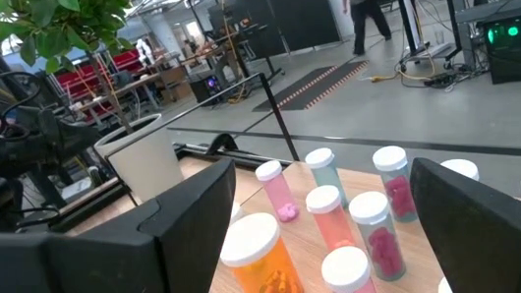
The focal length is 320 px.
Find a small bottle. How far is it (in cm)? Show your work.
Pixel: (371, 214)
Edges: (364, 241), (394, 231)
Apparent size = √((394 - 364)² + (241 - 231)²) = 32 px
True size ≈ 2.1 cm
Distance = focal length × true size / apparent size = 320 × 2.1 / 32 = 21.0 cm
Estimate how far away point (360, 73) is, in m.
3.958
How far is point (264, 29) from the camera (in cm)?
523.1
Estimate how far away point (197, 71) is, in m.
5.137
